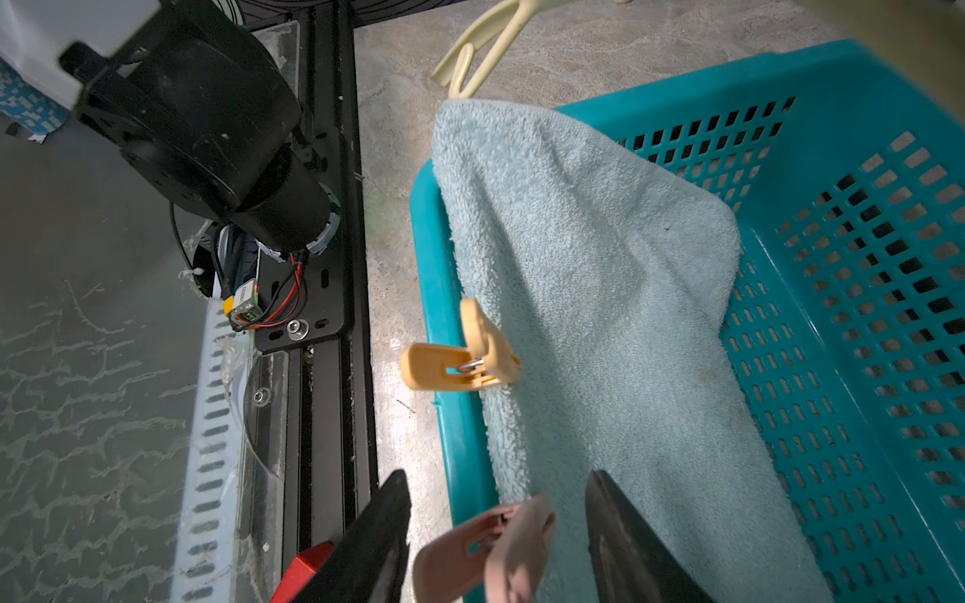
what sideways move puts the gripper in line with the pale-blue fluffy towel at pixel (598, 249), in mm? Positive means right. +53
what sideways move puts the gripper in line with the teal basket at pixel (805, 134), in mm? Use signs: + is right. +185
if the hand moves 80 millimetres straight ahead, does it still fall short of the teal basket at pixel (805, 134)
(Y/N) Y
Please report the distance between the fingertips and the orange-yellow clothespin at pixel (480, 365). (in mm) 36
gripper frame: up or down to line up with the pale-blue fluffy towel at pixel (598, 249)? up
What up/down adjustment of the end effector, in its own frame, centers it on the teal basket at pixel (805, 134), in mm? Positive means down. -79
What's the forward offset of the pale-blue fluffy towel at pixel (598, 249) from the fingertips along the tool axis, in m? 0.103
